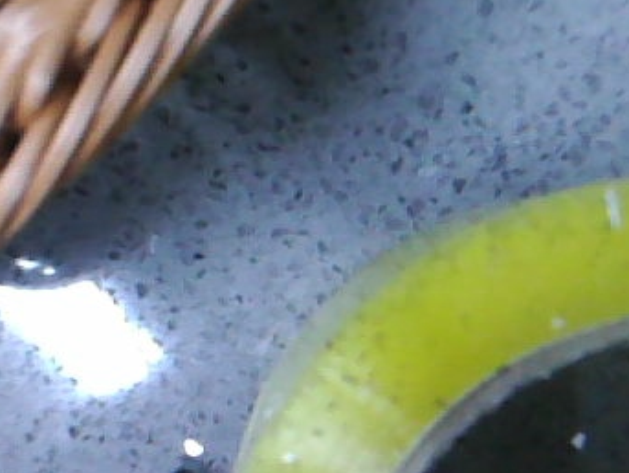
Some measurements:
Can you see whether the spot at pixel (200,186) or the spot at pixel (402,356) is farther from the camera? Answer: The spot at pixel (200,186)
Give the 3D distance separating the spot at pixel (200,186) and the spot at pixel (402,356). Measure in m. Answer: Roughly 0.097m
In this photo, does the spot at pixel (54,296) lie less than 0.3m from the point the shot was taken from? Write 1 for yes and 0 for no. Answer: 1
